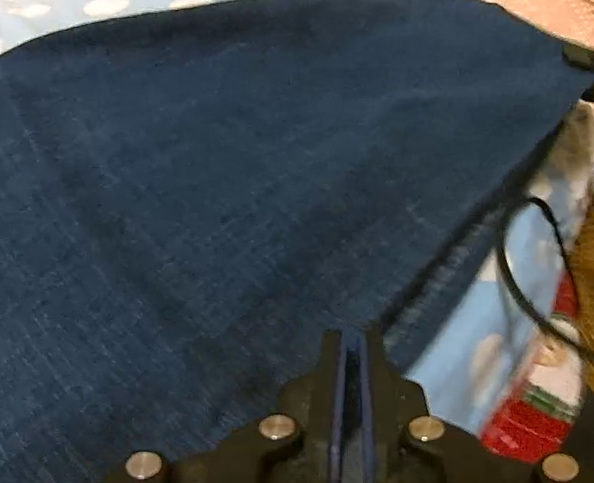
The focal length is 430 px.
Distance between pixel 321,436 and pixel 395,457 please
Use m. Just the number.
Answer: 0.015
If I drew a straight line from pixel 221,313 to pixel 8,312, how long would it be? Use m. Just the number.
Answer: 0.065
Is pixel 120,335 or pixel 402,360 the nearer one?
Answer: pixel 120,335
